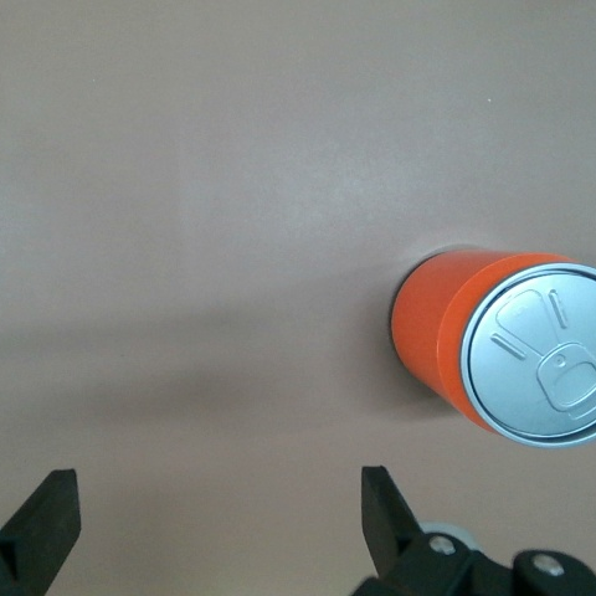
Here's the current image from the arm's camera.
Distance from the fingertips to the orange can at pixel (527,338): 357 millimetres.
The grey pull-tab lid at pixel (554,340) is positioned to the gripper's right.
